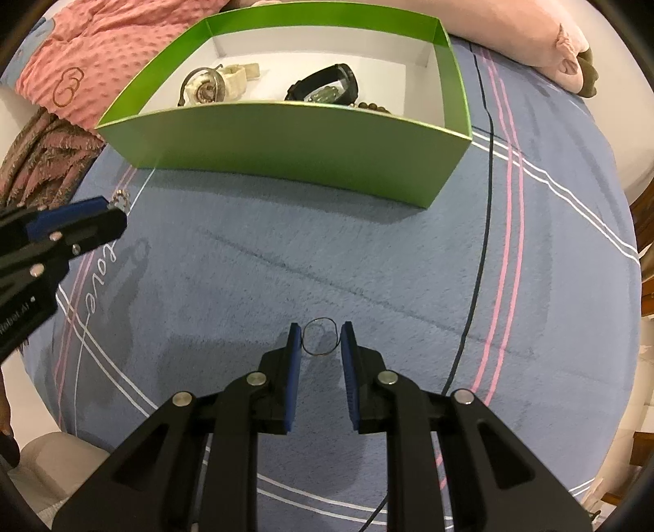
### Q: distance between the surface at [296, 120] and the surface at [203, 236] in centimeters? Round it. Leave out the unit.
11

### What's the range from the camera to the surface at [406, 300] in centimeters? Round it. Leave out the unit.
15

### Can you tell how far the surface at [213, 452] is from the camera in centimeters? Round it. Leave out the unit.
5

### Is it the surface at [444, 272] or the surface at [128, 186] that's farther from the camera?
surface at [128, 186]

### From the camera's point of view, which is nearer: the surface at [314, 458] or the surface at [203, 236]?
surface at [314, 458]

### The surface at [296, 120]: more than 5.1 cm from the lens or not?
yes

